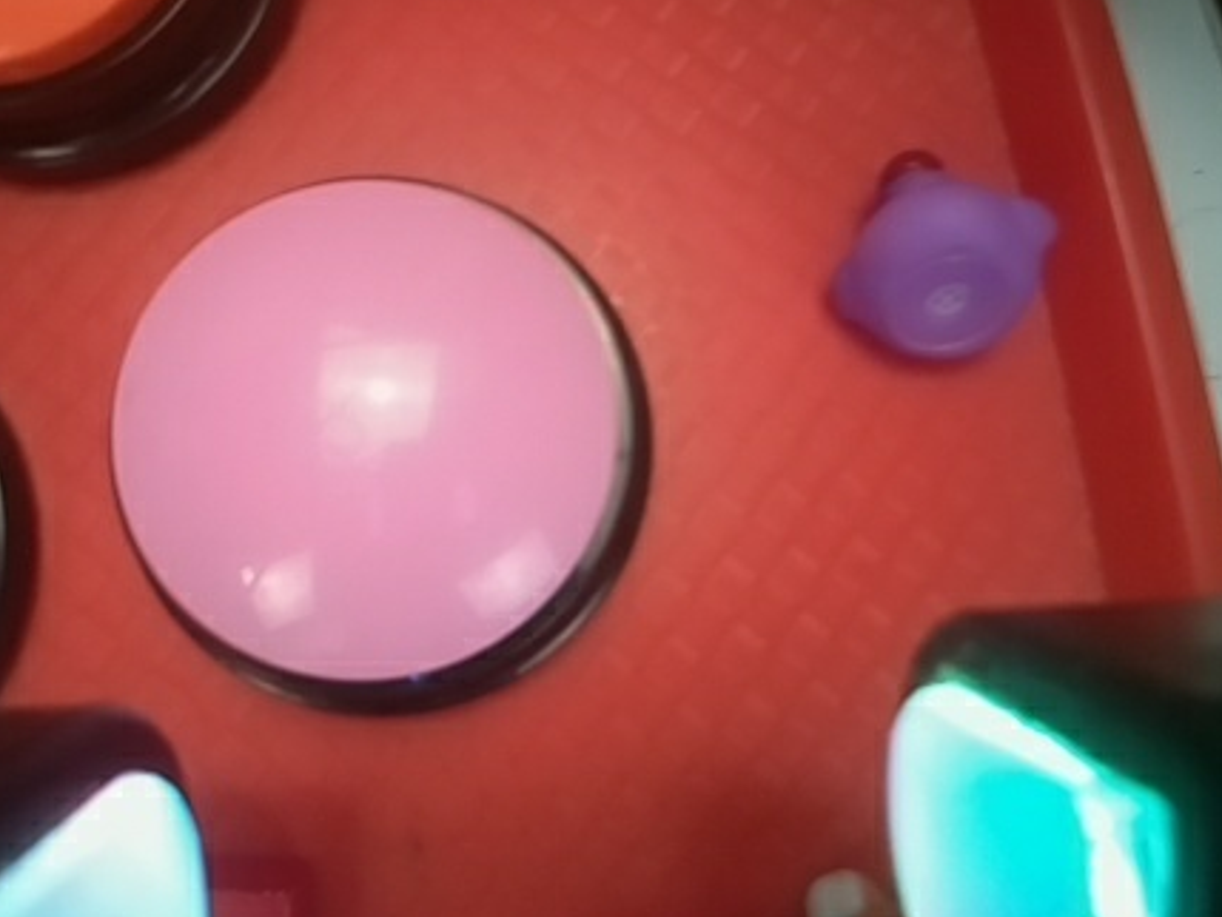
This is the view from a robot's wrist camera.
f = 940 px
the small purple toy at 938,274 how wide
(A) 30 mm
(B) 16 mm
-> A
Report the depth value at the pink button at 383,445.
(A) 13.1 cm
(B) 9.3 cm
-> A
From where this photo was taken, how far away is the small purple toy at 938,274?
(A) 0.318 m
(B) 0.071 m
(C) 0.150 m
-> C
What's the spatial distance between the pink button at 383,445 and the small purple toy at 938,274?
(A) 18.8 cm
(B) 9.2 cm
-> B
